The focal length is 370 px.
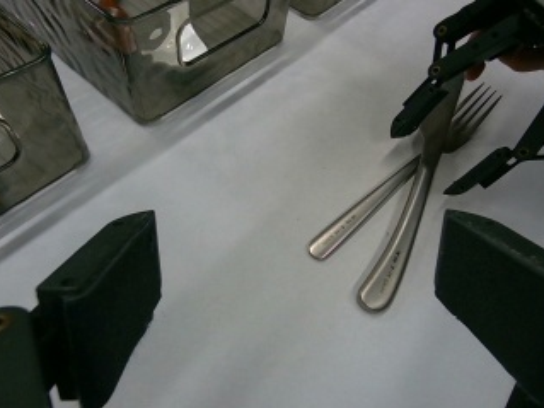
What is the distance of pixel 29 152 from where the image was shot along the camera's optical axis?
188 millimetres

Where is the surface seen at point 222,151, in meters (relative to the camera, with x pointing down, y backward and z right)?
(-0.035, -0.246, -0.033)

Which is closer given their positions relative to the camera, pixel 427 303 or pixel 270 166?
pixel 427 303

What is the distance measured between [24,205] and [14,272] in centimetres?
4.0

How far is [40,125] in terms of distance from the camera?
18.3 cm

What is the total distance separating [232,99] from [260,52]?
0.054 metres

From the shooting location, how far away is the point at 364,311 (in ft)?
0.660

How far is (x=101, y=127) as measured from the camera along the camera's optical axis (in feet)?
0.799

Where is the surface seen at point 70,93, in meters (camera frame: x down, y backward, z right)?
(-0.077, -0.256, -0.140)

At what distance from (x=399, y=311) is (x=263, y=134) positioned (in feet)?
0.469

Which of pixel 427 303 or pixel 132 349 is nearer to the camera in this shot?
pixel 132 349

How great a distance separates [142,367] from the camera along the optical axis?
0.173 metres

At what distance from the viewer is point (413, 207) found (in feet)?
0.774

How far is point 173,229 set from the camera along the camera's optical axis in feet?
0.695

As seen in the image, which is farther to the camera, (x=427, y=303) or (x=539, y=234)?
(x=539, y=234)

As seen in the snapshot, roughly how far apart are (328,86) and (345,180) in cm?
9.0

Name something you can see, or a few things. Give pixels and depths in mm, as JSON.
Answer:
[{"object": "fork tines", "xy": [474, 110], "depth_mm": 299}]

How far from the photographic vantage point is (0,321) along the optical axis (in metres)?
0.063
